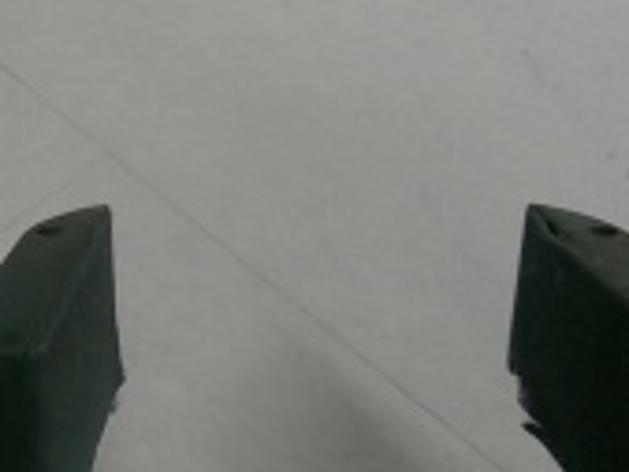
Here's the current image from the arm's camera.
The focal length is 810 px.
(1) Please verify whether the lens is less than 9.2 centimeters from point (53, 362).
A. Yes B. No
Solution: A.
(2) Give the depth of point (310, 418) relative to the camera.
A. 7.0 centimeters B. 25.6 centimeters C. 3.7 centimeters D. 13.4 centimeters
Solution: D.
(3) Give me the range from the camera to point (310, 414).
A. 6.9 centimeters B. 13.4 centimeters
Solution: B.
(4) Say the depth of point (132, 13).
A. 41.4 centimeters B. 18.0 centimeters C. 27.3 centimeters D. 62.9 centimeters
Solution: B.
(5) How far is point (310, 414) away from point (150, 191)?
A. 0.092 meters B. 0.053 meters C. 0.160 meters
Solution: B.
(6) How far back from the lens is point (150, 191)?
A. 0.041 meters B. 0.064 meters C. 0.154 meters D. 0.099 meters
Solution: C.
